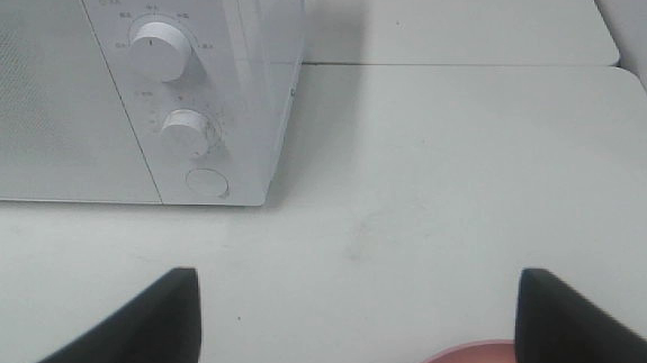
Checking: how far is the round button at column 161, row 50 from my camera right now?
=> 37.2 centimeters
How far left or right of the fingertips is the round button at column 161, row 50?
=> left 12.5 centimeters
